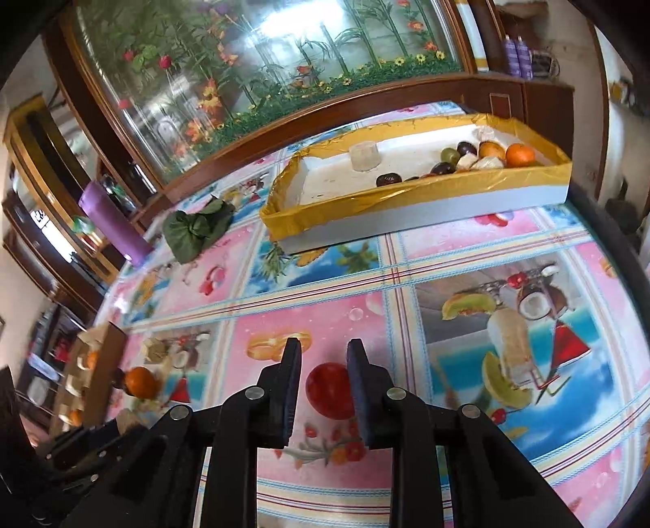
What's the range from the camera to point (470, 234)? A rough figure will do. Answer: 17 cm
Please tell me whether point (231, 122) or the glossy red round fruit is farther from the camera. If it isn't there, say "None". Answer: point (231, 122)
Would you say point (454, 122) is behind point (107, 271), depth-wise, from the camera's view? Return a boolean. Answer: false
